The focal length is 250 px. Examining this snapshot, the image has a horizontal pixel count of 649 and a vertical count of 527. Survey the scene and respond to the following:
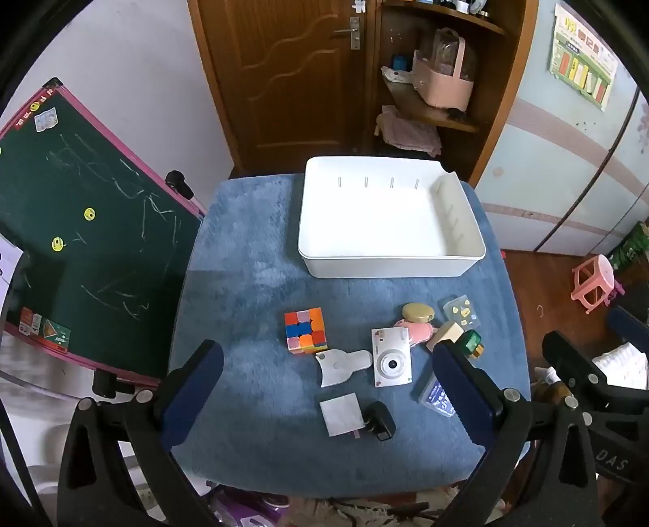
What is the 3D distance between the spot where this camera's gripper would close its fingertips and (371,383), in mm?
257

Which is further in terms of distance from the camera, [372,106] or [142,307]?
[372,106]

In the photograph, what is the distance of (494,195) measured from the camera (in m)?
0.84

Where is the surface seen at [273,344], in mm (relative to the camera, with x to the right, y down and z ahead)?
(-82, 114, 374)

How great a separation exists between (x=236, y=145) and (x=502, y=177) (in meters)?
1.45

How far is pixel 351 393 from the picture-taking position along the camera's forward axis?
31.4 cm

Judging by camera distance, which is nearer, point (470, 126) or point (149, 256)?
point (149, 256)

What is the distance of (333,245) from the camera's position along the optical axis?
0.46m

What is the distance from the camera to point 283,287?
42.1 centimetres

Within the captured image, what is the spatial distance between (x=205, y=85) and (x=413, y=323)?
140.3cm

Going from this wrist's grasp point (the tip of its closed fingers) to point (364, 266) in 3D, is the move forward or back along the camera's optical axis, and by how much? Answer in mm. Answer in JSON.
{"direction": "forward", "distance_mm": 245}

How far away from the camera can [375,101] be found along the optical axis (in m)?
1.06

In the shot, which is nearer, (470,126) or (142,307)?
(142,307)

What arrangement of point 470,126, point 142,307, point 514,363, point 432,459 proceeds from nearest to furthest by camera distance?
point 432,459 → point 514,363 → point 142,307 → point 470,126

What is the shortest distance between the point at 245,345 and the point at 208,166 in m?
1.16

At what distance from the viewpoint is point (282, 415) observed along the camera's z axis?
32.2 cm

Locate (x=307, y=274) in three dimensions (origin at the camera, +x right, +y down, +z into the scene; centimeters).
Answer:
(-3.1, 0.4, 43.1)

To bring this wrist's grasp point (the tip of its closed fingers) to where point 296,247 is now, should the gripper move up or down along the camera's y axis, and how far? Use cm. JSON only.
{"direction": "up", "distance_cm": 8.1}

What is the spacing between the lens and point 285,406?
328mm

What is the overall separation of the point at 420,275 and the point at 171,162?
103.4 centimetres

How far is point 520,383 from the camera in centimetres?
31.1

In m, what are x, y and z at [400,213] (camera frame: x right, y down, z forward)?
(0.155, -0.121, 0.489)

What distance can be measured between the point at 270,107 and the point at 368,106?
527mm

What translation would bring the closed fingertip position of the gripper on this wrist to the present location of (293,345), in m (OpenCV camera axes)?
(-0.043, 0.065, 0.194)

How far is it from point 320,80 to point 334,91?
0.309ft

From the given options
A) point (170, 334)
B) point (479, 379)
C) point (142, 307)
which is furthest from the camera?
point (170, 334)

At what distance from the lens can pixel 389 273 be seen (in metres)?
0.40
